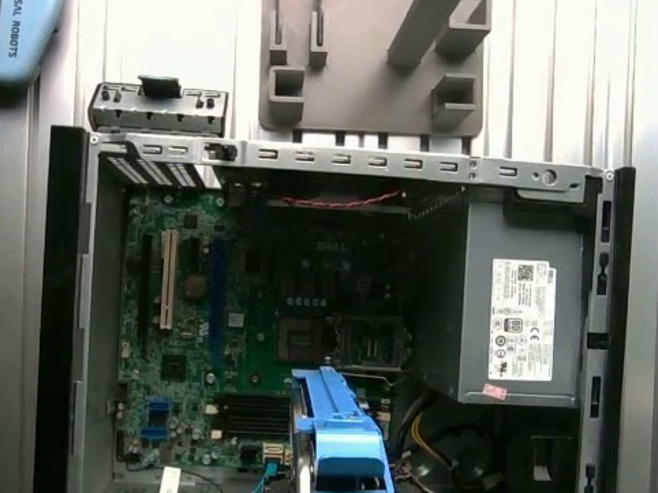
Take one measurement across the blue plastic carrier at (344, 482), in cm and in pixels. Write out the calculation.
Actual span ≈ 2.1 cm
Edge pixels: (310, 487), (390, 477)
Span in the image = √((390 − 310)² + (487 − 477)²) = 81 px
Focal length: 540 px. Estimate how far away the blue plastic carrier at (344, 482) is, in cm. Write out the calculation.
Distance = focal length × actual span ÷ span in the image = 540 × 2.1 ÷ 81 = 14.0 cm
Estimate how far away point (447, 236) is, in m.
0.382
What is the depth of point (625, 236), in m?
0.336
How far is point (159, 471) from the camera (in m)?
0.477
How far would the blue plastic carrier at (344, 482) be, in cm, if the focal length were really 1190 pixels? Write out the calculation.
Distance = focal length × actual span ÷ span in the image = 1190 × 2.1 ÷ 81 = 30.9 cm
